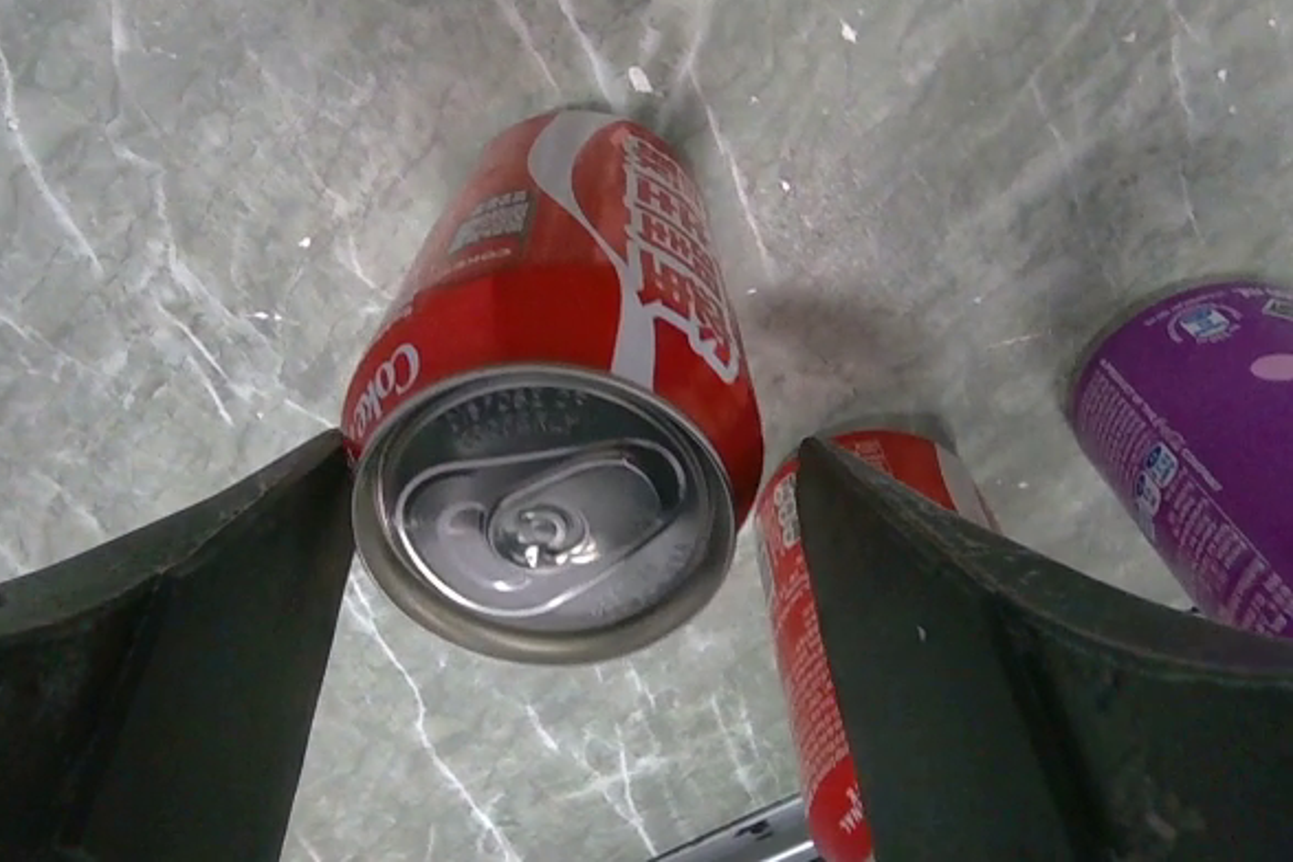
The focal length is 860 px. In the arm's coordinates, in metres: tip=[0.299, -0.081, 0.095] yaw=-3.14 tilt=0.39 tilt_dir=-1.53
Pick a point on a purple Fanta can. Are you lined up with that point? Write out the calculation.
Purple Fanta can: at (1177, 405)
Spot straight below the gripper: (594, 448)
Gap right in the picture ≈ 0.133 m
Gap up in the picture ≈ -0.019 m (measured parallel to the ground, though from here the point appears above the landing spot)
Picture right, in the arm's axes = (cos(yaw), sin(yaw)) = (cos(-3.14), sin(-3.14)) = (-1.000, -0.002)
Picture up, in the arm's axes = (-sin(yaw), cos(yaw)) = (0.002, -1.000)
Move = gap right · picture right + gap up · picture up = 0.133 · (-1.000, -0.002) + (-0.019) · (0.002, -1.000) = (-0.133, 0.019) m
Goal = tip + move = (0.299, -0.081) + (-0.133, 0.019) = (0.166, -0.062) m
Length of the move = √((-0.133)² + 0.019²) = 0.134 m
Lined up (within 0.02 m)? 0.134 ≥ 0.02, so no
